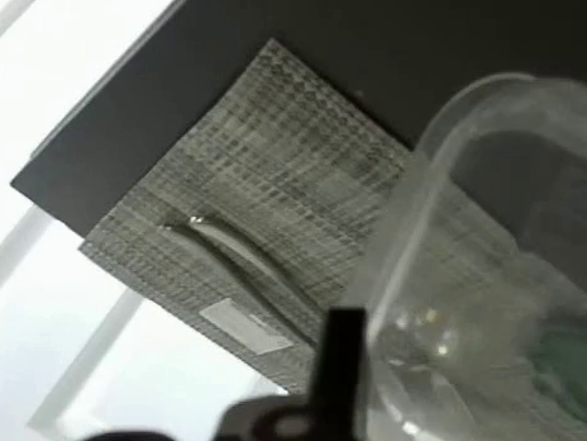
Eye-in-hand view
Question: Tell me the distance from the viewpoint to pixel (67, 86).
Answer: 1.32 m.

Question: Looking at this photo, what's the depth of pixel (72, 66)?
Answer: 1.33 m.

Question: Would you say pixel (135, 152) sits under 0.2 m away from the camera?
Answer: No.

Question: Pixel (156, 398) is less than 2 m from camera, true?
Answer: Yes.

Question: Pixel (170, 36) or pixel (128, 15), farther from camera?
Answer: Pixel (128, 15).

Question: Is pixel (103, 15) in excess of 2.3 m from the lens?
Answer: No.

